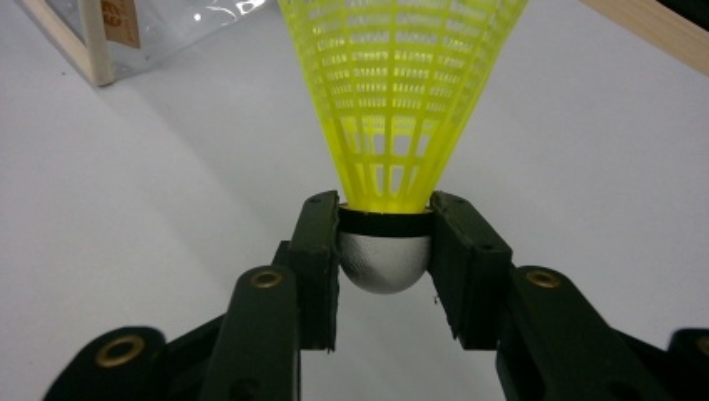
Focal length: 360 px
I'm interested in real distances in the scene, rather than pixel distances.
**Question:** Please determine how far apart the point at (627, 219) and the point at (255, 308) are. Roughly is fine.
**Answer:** As the crow flies, the point at (627, 219) to the point at (255, 308) is 23 cm.

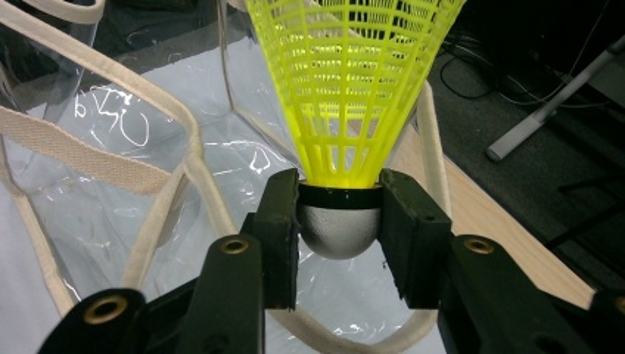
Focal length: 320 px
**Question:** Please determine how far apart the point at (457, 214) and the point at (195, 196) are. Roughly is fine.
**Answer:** As the crow flies, the point at (457, 214) to the point at (195, 196) is 30 cm.

